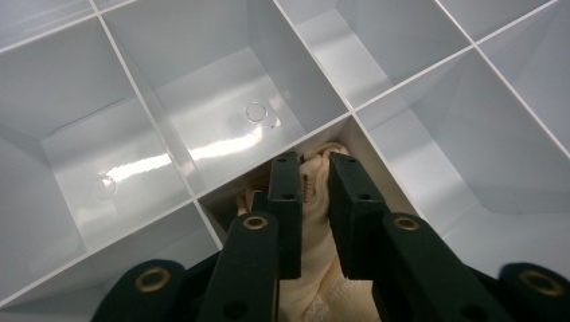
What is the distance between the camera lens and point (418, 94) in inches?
5.61

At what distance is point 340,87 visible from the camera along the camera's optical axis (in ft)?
0.549

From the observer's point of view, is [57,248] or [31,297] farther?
[57,248]

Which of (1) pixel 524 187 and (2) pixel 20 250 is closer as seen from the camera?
(2) pixel 20 250

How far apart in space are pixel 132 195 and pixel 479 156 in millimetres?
170

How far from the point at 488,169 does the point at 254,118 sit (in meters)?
0.119

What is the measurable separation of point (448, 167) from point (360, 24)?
0.310 ft

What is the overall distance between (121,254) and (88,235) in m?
0.048

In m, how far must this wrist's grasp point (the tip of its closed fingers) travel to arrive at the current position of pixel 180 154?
0.052

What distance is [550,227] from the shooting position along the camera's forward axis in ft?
0.371

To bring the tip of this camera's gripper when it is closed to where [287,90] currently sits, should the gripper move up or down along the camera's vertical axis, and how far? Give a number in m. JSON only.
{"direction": "up", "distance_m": 0.043}

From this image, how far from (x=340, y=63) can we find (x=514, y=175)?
10.3cm

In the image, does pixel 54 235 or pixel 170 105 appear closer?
pixel 54 235

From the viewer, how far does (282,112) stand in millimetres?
160

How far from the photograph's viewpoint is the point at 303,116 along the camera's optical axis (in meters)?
0.148

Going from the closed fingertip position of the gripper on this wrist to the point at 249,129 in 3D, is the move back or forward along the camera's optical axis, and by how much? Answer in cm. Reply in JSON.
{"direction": "forward", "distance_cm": 4.3}

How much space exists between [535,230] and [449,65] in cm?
7.5

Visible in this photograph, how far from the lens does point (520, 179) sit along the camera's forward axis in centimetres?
12.6

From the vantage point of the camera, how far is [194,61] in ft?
0.507

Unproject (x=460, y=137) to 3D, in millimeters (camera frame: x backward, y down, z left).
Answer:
(-145, -12, -88)

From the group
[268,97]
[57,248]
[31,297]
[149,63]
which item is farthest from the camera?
[268,97]

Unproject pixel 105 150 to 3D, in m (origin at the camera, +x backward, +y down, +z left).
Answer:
(-0.147, -0.005, 0.090)

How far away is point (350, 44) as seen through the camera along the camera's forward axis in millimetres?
175

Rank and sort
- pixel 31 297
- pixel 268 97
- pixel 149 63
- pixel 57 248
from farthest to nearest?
pixel 268 97 > pixel 149 63 > pixel 57 248 > pixel 31 297

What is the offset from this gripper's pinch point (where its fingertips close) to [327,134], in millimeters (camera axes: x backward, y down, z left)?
(7, -16, -5)

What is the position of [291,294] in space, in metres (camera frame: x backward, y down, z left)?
(-0.099, 0.046, -0.002)

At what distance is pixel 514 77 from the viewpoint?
0.536 ft
